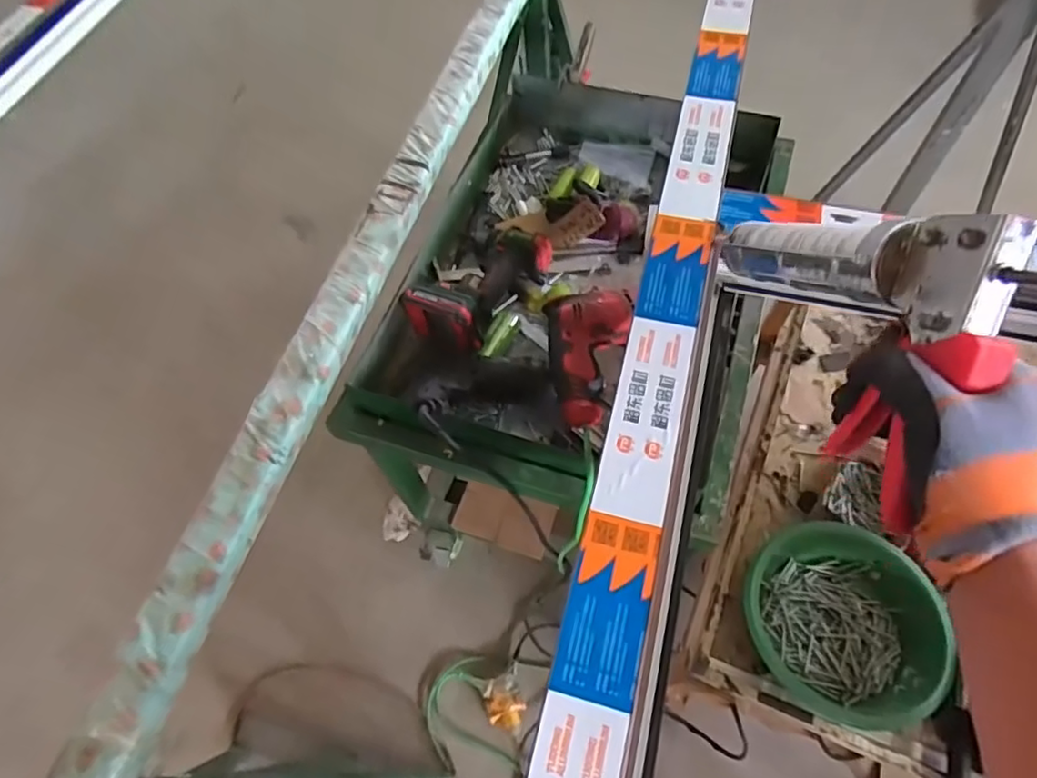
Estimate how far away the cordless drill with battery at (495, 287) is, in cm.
87.2
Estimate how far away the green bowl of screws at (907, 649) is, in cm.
71.2
